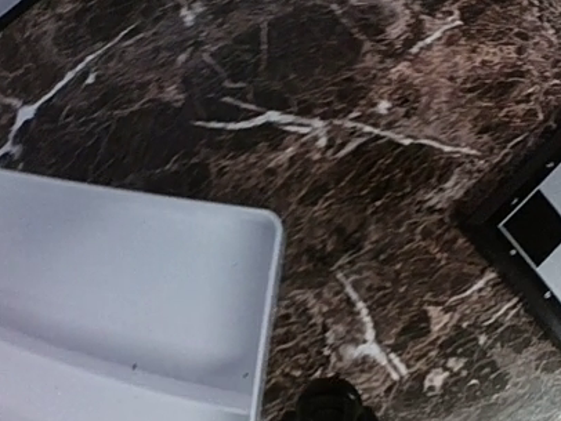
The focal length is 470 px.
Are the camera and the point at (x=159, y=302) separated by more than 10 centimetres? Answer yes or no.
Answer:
Yes.
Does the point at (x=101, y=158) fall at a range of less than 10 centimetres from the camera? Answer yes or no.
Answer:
No.
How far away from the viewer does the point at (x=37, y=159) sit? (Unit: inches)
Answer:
The point at (x=37, y=159) sits about 11.6 inches away.
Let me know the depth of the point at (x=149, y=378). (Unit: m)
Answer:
0.263 metres.
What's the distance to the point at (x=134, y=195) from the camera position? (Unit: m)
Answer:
Depth: 0.246 metres.
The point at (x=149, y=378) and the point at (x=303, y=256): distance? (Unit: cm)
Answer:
It comes to 11.7 centimetres.
